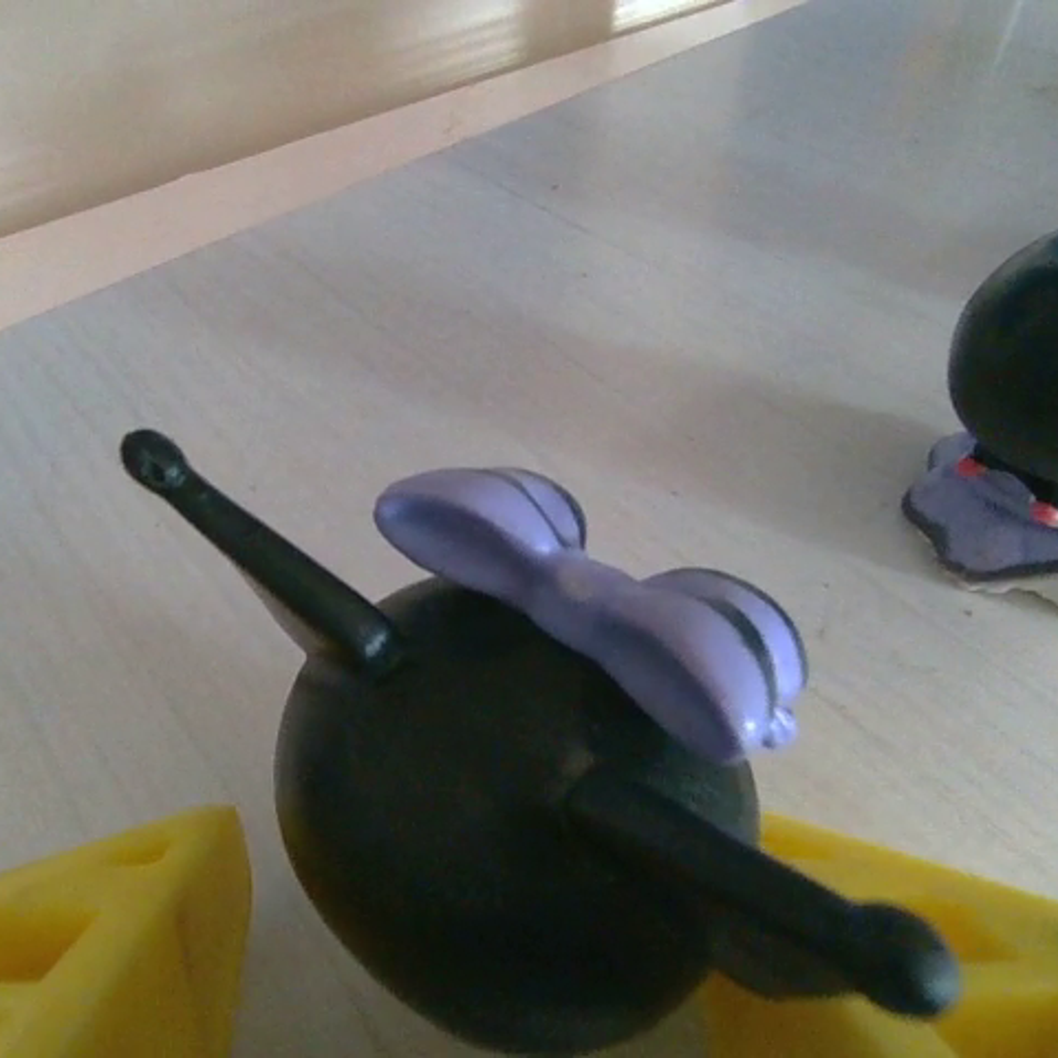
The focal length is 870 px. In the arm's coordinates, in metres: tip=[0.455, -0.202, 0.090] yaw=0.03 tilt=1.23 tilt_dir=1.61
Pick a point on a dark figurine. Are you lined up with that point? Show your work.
Dark figurine: at (519, 810)
Where the gripper would land if lowered straight down: (463, 850)
Offset right in the image ≈ 0.006 m
Offset up in the image ≈ -0.013 m (as if seen from straight overhead; perspective puts the point's pixel above the landing spot)
Image right, in the arm's axes = (cos(yaw), sin(yaw)) = (cos(0.03), sin(0.03)) = (1.000, 0.030)
Image up, in the arm's axes = (-sin(yaw), cos(yaw)) = (-0.030, 1.000)
Move = offset right × image right + offset up × image up = 0.006 × (1.000, 0.030) + (-0.013) × (-0.030, 1.000) = (0.006, -0.013) m
Goal = tip + move = (0.455, -0.202) + (0.006, -0.013) = (0.461, -0.215) m
Length of the move = √(0.006² + (-0.013)²) = 0.014 m
Lined up (within 0.02 m)? 0.014 < 0.02, so yes
